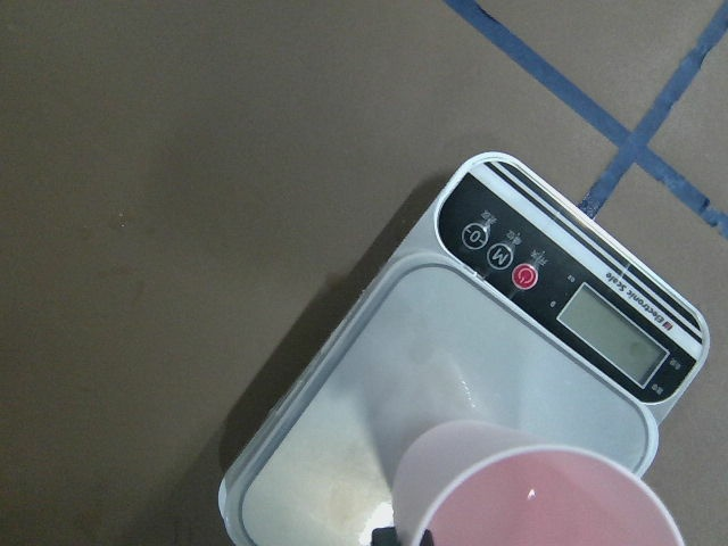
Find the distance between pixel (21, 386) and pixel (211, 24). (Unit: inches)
around 7.3 in
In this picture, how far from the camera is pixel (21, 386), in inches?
around 9.3 in
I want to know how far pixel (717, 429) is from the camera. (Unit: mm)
around 274 mm
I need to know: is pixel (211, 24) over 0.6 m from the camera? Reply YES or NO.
NO
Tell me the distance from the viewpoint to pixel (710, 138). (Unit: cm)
around 26.5 cm
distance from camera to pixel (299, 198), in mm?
around 246 mm
